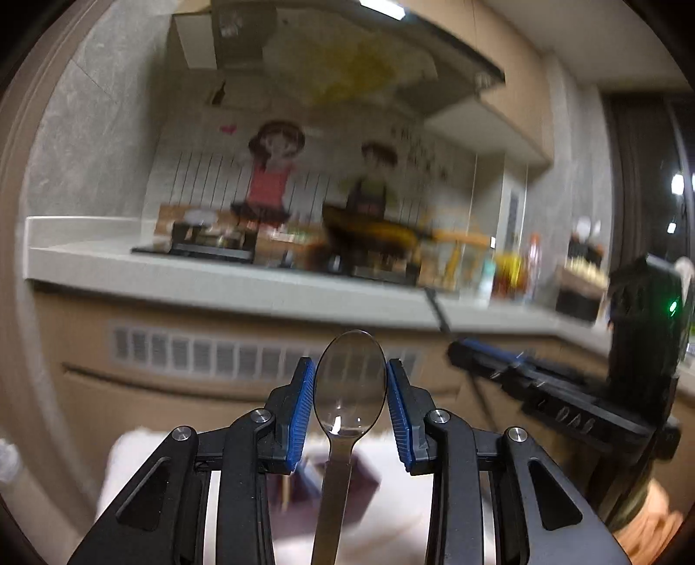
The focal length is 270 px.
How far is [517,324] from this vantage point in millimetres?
575

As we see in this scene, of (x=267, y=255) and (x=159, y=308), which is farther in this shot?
(x=267, y=255)

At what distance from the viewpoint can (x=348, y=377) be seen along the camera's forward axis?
123 millimetres

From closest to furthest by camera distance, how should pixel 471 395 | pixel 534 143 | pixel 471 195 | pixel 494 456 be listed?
pixel 494 456 < pixel 471 395 < pixel 534 143 < pixel 471 195

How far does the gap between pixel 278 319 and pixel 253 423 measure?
32.9 centimetres

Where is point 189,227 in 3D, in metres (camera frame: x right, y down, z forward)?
(-0.358, -0.150, 0.513)

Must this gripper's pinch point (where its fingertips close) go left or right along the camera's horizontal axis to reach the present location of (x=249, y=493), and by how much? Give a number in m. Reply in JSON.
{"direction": "left", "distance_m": 0.025}

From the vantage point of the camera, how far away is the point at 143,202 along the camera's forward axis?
0.695 metres

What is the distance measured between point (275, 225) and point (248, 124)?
0.398 m

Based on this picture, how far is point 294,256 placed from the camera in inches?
37.05

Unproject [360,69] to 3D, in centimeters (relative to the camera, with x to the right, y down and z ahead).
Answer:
(3.6, -67.5, 59.6)

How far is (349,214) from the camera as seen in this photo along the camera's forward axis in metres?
0.630

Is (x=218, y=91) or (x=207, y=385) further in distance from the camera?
(x=218, y=91)

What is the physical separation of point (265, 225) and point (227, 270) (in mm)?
599

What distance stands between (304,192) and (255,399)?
729mm

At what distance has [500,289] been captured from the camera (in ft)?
2.999

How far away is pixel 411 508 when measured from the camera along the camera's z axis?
0.337 metres

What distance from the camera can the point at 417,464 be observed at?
0.066 m

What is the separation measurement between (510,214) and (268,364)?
3.826 ft

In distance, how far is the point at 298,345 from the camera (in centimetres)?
41.9

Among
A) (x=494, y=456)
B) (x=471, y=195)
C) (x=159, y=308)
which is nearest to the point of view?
(x=494, y=456)

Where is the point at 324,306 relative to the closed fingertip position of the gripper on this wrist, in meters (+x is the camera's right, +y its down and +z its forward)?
(-0.035, -0.016, 0.262)

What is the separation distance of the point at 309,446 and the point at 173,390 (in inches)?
10.76

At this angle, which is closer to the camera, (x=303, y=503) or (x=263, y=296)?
(x=303, y=503)

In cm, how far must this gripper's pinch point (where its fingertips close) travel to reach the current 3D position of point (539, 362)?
15.4

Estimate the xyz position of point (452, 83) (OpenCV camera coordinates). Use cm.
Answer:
(34.7, -70.1, 63.6)

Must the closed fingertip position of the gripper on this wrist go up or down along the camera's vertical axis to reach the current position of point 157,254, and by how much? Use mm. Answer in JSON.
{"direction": "up", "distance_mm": 100}
